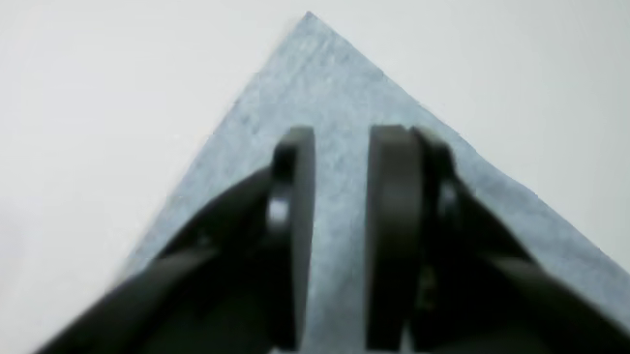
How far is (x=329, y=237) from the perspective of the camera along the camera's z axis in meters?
0.274

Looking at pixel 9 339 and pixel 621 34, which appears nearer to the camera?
pixel 9 339

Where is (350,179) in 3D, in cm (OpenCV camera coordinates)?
(2.0, 0.1, 28.2)

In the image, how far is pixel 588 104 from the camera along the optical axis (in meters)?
0.342

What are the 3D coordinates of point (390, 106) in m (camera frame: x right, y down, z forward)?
(0.044, -0.040, 0.298)

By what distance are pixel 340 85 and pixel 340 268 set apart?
100mm

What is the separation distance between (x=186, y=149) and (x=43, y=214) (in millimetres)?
68

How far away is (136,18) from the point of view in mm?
272

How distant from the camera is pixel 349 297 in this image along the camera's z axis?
0.889 ft

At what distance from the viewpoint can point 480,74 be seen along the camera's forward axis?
0.323 metres

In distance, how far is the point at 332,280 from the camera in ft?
0.887

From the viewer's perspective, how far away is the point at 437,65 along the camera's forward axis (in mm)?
316

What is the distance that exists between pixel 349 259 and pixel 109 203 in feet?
0.390

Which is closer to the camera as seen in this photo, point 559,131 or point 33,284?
point 33,284

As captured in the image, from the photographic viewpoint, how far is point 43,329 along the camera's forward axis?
0.234m

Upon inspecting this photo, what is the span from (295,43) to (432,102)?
8.7 cm

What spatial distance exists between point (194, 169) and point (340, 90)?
9.0cm

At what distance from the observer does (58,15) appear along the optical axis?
263 mm

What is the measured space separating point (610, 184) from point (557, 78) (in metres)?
0.079

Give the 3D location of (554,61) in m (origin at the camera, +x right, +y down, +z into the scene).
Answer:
(0.161, -0.078, 0.340)

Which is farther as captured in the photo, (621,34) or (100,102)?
(621,34)
